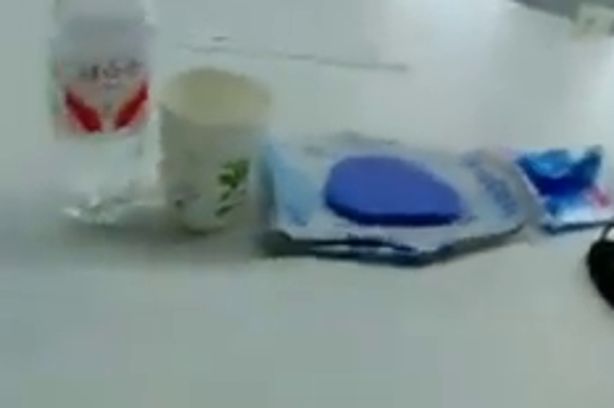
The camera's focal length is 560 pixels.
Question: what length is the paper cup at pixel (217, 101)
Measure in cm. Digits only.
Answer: 9.6

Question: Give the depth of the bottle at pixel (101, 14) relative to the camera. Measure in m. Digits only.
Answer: 0.242

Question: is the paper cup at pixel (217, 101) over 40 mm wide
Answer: Yes

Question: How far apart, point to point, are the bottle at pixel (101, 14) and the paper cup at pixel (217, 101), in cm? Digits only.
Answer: 9.6

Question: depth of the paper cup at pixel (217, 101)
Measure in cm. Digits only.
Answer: 32.2

